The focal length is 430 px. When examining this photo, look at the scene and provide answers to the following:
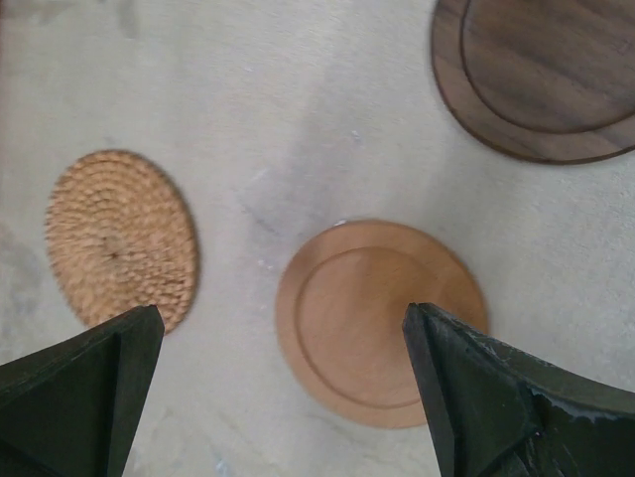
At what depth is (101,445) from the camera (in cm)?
10.6

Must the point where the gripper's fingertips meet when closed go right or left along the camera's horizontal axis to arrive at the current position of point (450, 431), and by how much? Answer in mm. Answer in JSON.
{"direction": "right", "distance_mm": 46}

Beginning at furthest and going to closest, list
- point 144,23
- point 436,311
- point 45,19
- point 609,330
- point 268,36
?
1. point 45,19
2. point 144,23
3. point 268,36
4. point 609,330
5. point 436,311

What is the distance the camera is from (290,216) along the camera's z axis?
192 millimetres

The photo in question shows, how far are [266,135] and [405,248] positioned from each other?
7.9 cm

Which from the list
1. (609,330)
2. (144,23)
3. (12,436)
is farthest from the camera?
(144,23)

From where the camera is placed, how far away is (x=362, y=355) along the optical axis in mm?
188

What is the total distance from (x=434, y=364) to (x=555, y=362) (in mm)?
65

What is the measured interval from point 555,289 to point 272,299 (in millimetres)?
118

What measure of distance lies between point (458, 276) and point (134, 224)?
16.1 cm

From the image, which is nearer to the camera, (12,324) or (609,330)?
(609,330)

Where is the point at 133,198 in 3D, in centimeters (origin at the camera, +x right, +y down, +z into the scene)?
(-9.6, -2.1, 21.9)

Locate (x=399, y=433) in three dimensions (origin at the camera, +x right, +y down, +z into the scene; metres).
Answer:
(0.036, 0.086, 0.188)

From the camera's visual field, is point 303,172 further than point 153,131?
No

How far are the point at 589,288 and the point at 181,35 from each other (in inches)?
7.98

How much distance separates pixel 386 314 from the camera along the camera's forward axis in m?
0.181

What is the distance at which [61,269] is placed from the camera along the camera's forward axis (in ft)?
0.812

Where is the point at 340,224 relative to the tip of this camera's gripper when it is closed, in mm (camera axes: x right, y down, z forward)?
(21, -33, 36)

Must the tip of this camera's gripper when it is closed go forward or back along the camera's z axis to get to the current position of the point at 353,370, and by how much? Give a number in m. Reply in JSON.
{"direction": "forward", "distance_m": 0.043}

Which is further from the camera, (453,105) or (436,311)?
(453,105)

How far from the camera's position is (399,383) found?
18.2 cm

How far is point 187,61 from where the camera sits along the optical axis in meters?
0.200

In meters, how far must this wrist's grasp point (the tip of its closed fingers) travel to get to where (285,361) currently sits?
0.065

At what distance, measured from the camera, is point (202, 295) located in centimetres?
21.6

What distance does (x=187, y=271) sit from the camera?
0.695 feet

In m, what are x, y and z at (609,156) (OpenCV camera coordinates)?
(0.097, -0.027, 0.143)

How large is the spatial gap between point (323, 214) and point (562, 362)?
0.356 feet
